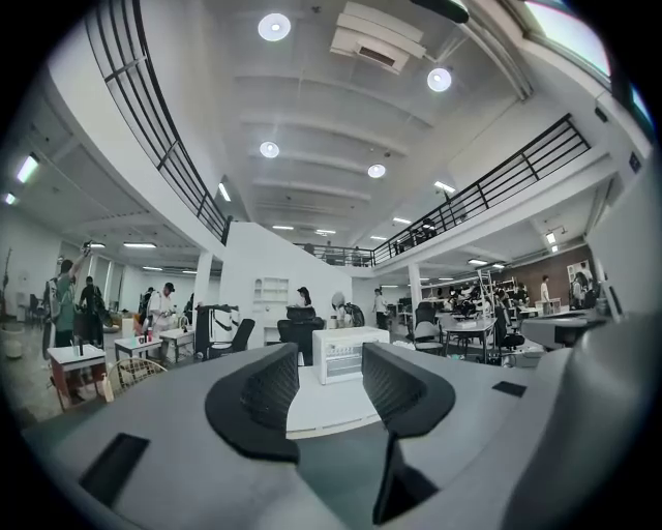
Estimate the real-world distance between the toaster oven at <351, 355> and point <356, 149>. Straight-line distance, the toaster oven at <351, 355> to point <356, 149>: 6.25 m.
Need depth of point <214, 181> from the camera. From the viewpoint of this photo, point <214, 181> is 3.56 m away.
